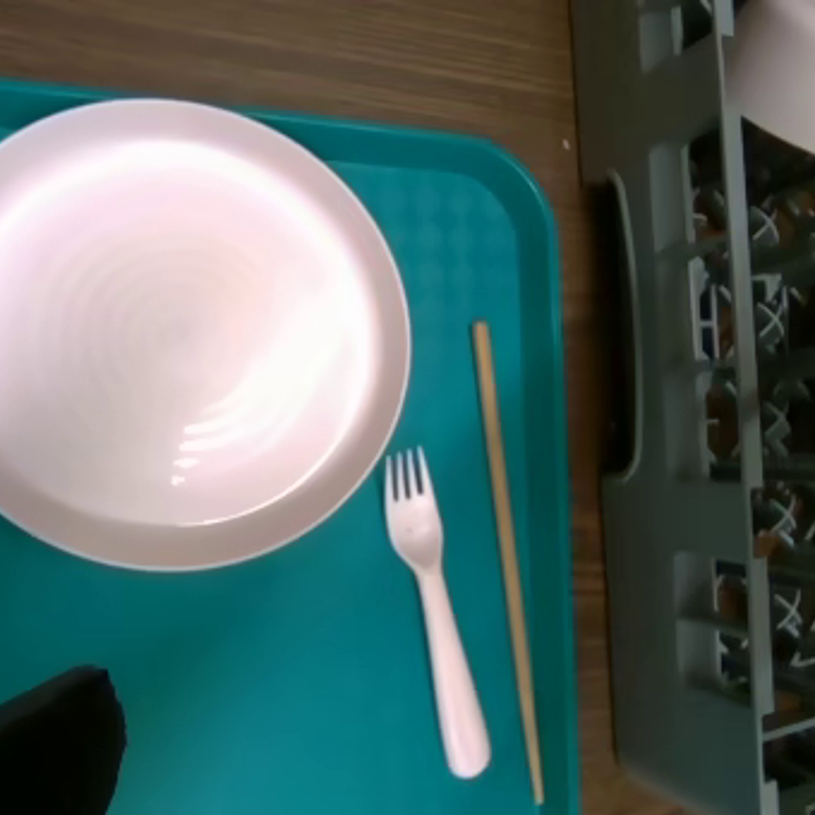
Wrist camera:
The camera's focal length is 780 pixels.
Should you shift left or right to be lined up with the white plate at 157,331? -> left
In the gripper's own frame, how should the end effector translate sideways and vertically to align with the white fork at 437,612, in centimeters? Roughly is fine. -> left 3 centimeters and down 16 centimeters
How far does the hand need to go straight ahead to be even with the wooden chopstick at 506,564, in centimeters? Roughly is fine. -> approx. 24 centimeters
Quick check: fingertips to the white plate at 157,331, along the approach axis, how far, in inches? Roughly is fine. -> approx. 9 inches
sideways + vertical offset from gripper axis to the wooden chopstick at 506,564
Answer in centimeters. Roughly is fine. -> right 1 centimeter; down 15 centimeters
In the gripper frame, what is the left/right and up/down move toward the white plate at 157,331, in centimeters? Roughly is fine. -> left 14 centimeters and down 3 centimeters
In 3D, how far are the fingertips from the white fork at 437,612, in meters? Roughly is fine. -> approx. 0.27 meters
